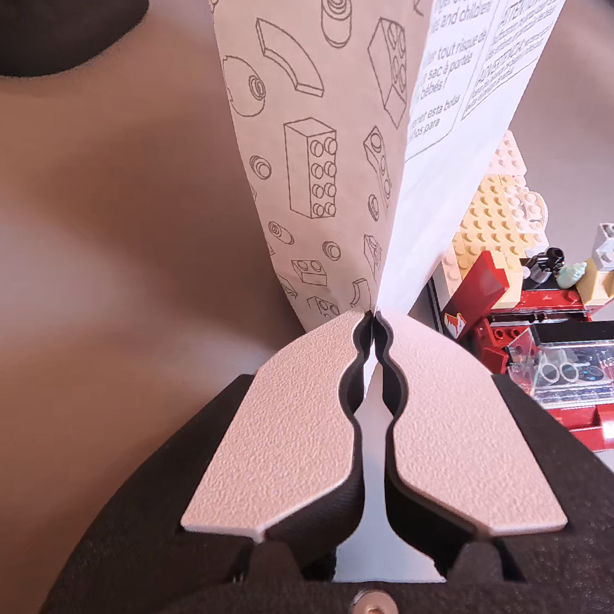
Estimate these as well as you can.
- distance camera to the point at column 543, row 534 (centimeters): 5.5
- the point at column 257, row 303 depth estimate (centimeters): 19.2
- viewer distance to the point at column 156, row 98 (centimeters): 25.4
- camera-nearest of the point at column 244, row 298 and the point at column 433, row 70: point at column 433, row 70
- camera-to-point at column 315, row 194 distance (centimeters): 12.2
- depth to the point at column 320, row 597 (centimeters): 4.9
